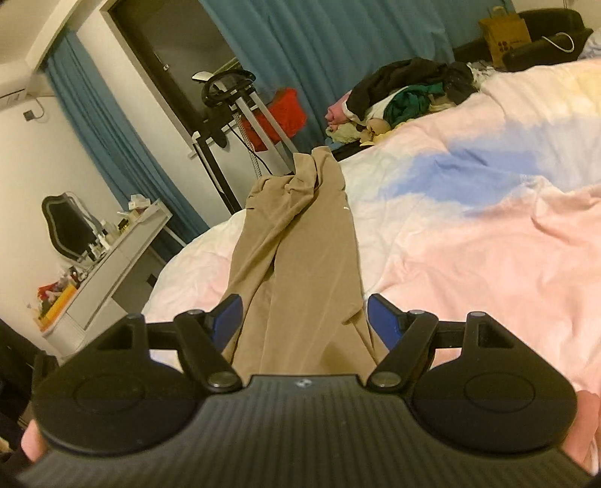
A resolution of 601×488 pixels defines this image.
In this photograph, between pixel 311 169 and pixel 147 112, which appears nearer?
pixel 311 169

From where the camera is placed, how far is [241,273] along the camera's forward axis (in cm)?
43.1

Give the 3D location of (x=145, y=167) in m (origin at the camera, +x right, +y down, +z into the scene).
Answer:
(-1.103, -0.464, 1.671)

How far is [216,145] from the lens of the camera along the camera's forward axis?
1.674 metres

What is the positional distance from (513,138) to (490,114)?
0.341 feet

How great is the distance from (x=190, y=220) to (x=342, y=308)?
1856 mm

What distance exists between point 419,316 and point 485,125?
465 millimetres

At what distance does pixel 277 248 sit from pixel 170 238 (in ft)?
5.624

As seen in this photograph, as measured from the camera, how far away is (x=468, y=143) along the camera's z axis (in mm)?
387

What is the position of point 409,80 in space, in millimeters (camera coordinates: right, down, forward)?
(433, -641, 981)

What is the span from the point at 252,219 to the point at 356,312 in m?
0.354

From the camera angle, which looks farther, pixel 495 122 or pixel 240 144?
pixel 240 144

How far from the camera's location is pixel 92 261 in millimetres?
1248

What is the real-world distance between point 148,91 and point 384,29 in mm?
1523

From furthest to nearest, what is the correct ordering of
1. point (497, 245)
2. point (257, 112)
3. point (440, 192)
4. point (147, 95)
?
point (147, 95) > point (257, 112) > point (440, 192) > point (497, 245)

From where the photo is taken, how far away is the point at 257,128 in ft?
3.431

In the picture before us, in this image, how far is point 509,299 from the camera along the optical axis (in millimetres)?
190

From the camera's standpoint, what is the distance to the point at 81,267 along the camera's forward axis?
1212 millimetres

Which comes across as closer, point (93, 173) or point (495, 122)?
point (495, 122)

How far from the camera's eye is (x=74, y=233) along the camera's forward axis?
4.275 feet

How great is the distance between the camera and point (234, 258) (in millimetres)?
498

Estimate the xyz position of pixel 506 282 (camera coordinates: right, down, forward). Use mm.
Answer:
(182, 44, 203)

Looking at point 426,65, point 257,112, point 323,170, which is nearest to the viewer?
point 323,170
